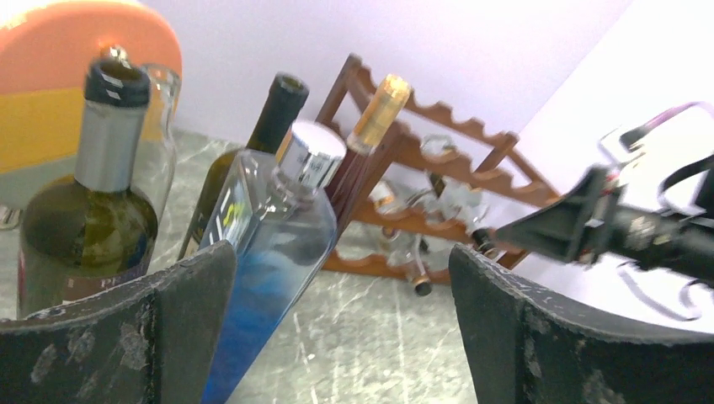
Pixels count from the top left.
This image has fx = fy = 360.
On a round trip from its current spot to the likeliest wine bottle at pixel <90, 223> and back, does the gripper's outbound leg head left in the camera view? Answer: yes
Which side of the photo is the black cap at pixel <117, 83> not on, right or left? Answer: right
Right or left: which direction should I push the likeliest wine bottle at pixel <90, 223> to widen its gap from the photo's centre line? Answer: left
